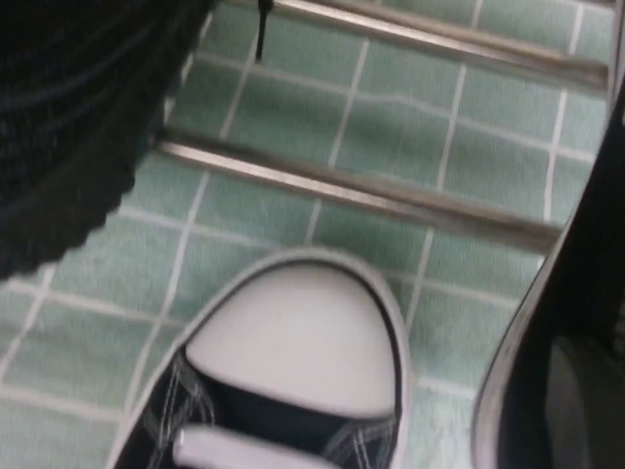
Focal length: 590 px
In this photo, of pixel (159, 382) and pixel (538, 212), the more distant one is pixel (538, 212).
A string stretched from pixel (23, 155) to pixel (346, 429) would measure 117 millimetres.
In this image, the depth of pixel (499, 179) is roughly 256 millimetres.
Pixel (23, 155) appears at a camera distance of 139 millimetres.
